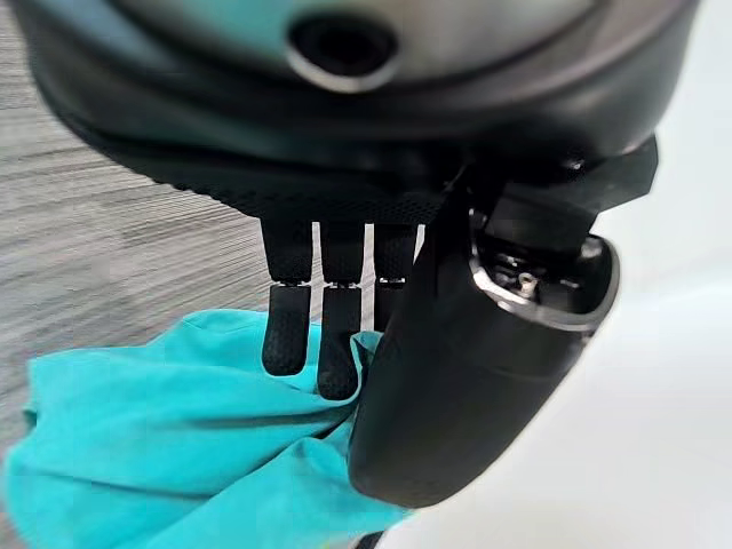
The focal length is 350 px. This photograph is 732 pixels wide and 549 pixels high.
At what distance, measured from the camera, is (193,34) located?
4.4 cm

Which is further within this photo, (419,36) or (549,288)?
(549,288)

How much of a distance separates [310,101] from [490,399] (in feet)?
0.201

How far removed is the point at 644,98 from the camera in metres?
0.053

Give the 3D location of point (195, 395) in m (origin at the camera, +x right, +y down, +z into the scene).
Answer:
(-0.084, 0.048, 0.154)

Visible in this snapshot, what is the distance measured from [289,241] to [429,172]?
0.080m

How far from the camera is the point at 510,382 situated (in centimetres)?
6.6

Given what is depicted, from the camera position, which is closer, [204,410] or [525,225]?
[525,225]

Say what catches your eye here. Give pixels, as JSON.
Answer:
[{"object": "teal cloth", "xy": [172, 447]}]

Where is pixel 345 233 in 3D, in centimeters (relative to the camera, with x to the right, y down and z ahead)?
(-1.5, -2.1, 13.5)

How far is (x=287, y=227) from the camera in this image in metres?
0.127

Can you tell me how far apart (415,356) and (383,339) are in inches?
0.57

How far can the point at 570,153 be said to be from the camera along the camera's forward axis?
0.060 m

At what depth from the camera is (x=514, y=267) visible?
2.77 inches

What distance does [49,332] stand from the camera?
49.8 centimetres

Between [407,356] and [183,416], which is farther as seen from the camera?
[183,416]

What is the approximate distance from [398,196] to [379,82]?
0.118 feet

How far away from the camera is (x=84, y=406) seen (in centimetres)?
17.5
